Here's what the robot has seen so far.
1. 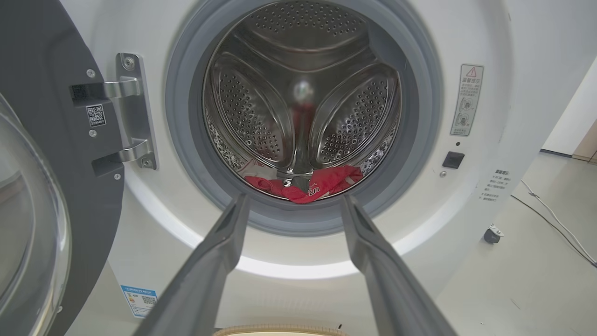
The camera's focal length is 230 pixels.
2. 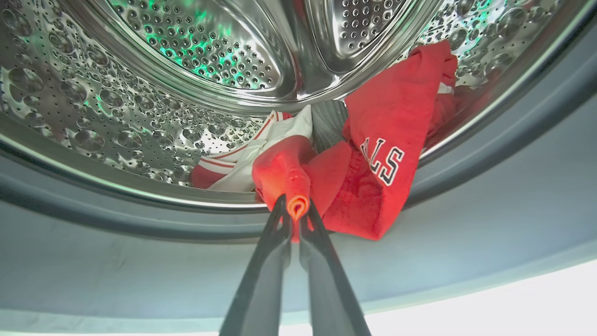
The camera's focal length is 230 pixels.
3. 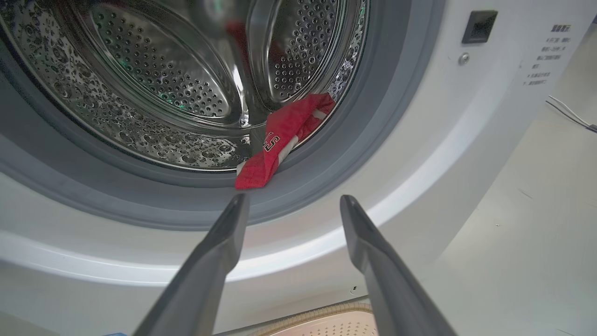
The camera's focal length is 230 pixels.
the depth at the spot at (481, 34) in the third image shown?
Approximately 14.8 centimetres.
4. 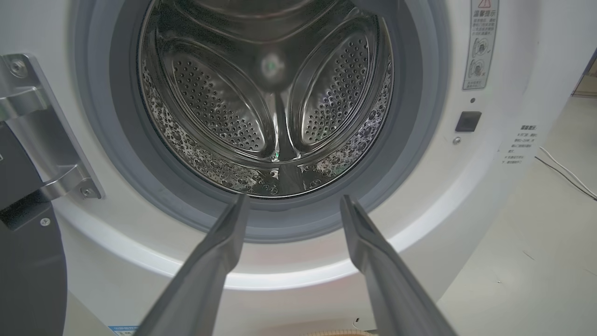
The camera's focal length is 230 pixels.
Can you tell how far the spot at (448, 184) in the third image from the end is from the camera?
14.2 centimetres or so.
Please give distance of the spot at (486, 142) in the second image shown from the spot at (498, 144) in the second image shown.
Somewhere around 0.6 centimetres.
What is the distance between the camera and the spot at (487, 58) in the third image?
Depth: 15.7 centimetres.
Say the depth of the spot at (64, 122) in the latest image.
About 18.0 centimetres.
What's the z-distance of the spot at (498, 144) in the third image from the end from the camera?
Depth: 12.2 centimetres.
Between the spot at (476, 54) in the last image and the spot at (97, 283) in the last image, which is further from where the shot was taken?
The farther one is the spot at (97, 283) in the last image.
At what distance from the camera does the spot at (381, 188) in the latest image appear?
Estimated at 26.8 centimetres.
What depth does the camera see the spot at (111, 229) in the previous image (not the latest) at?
Approximately 20.8 centimetres.
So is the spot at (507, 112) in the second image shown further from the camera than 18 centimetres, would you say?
no
